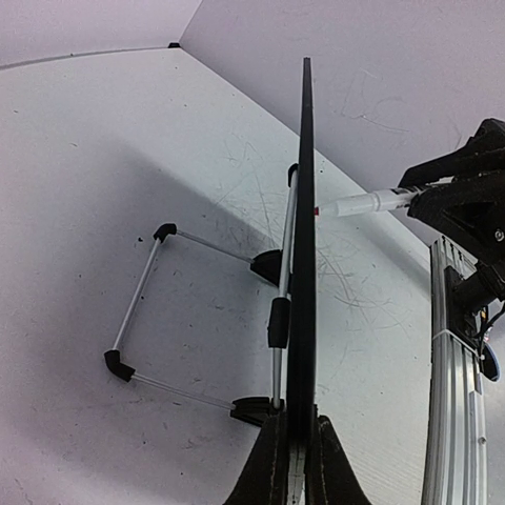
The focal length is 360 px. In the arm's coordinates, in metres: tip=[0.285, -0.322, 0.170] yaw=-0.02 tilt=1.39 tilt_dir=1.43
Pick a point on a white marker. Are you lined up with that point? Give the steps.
White marker: at (395, 199)
Where the gripper would land if lowered vertically: (159, 496)
Error right in the picture ≈ 0.030 m
Error up in the picture ≈ 0.104 m
Picture right, in the arm's axes = (cos(yaw), sin(yaw)) = (cos(-0.02), sin(-0.02)) = (1.000, -0.020)
Picture up, in the arm's axes = (-sin(yaw), cos(yaw)) = (0.020, 1.000)
Move = error right · picture right + error up · picture up = 0.030 · (1.000, -0.020) + 0.104 · (0.020, 1.000) = (0.032, 0.103) m
Target = tip + move = (0.285, -0.322) + (0.032, 0.103) = (0.317, -0.219) m
Distance to move = √(0.032² + 0.103²) = 0.108 m
Lined up (within 0.02 m)? 0.108 ≥ 0.02, so no
